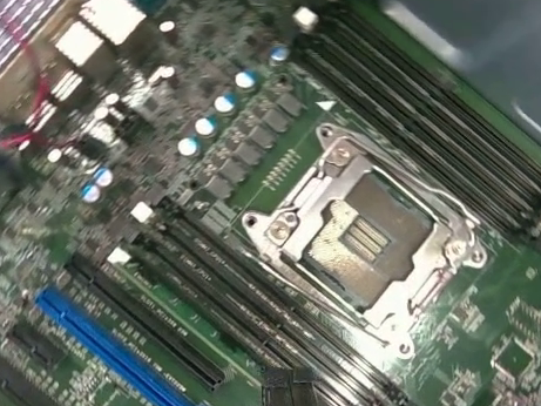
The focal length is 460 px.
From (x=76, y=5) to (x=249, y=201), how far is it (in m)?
0.112

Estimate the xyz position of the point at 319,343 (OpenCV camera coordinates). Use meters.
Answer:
(0.023, 0.066, 0.216)

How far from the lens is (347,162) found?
217mm

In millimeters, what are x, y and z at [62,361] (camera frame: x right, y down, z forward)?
(-98, 75, 213)

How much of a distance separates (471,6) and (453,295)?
0.418 ft

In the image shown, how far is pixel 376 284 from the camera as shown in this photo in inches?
8.52

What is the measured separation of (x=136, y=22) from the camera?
0.638ft

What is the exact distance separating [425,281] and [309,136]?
3.44 inches

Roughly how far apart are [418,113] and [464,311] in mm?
98

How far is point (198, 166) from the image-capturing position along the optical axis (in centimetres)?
22.0

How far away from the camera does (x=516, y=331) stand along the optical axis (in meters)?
0.220

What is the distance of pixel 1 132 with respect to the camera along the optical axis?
0.202 meters

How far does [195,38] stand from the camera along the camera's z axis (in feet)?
0.738

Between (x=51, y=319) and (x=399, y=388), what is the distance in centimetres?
16.7

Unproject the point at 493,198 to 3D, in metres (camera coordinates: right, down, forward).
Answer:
(0.106, -0.002, 0.221)

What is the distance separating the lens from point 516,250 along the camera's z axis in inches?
8.78

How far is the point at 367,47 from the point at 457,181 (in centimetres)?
7.7

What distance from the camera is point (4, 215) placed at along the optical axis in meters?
0.217
